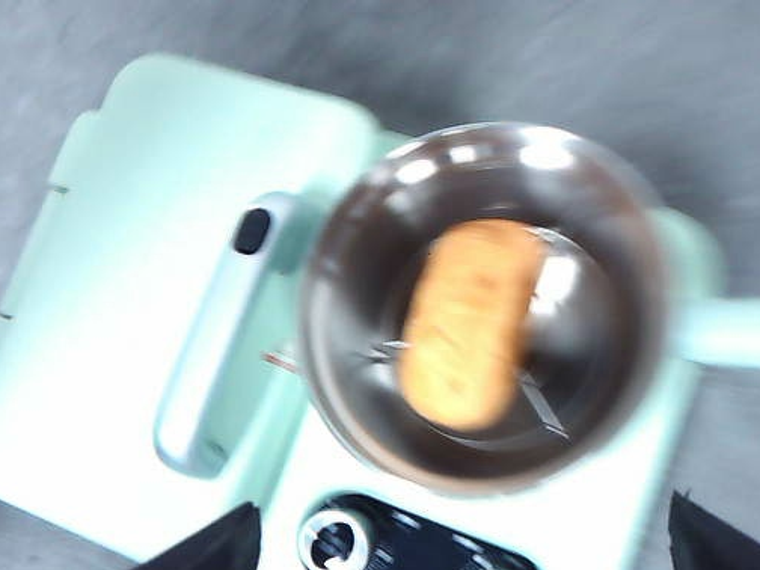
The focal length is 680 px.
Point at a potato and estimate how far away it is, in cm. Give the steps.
Position in the image: (463, 332)
Opposite edges: (446, 426), (489, 221)
Apparent span = √((489 − 446)² + (426 − 221)²) = 209 px
Actual span ≈ 9.0 cm
Depth = focal length × actual span / apparent span = 680 × 9.0 / 209 = 29.3 cm
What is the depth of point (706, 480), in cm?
38.7
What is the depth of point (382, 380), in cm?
30.0
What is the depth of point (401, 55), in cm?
45.9
